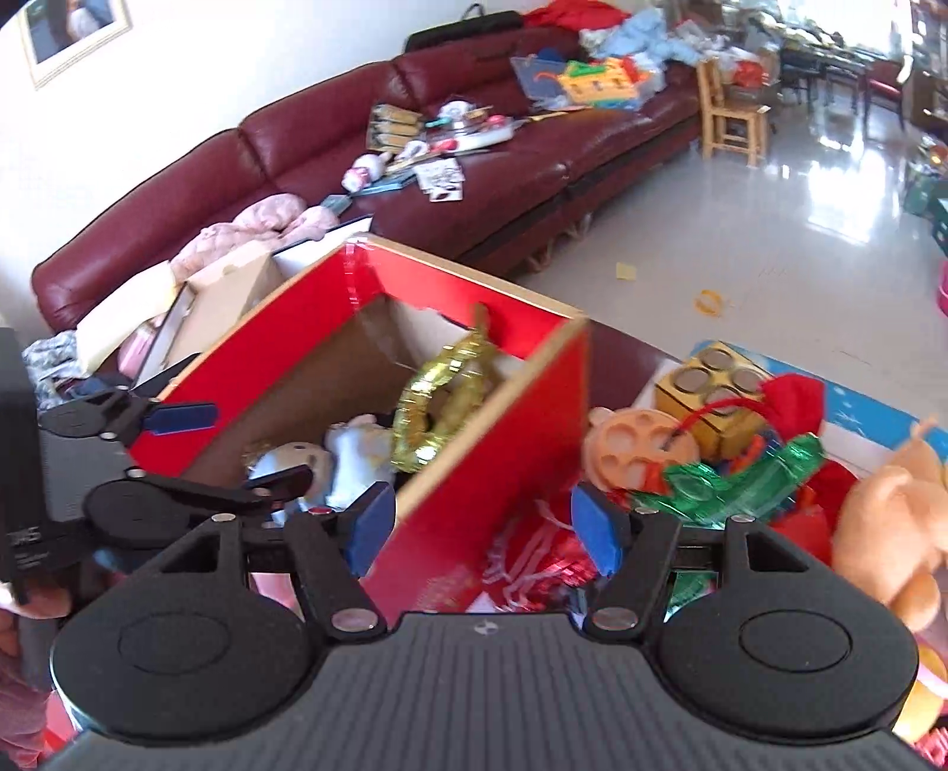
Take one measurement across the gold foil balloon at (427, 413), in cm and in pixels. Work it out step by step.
True span ≈ 11.7 cm
Edge pixels: (393, 453), (489, 342)
Span in pixels = √((489 − 393)² + (453 − 342)²) = 147 px
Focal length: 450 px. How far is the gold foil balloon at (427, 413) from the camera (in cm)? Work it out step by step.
Depth = focal length × true span / span in pixels = 450 × 11.7 / 147 = 35.8 cm
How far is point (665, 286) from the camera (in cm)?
132.1
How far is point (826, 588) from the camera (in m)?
0.052
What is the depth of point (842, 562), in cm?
21.3
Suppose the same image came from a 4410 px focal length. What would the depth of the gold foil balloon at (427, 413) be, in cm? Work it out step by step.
Depth = focal length × true span / span in pixels = 4410 × 11.7 / 147 = 351.0 cm
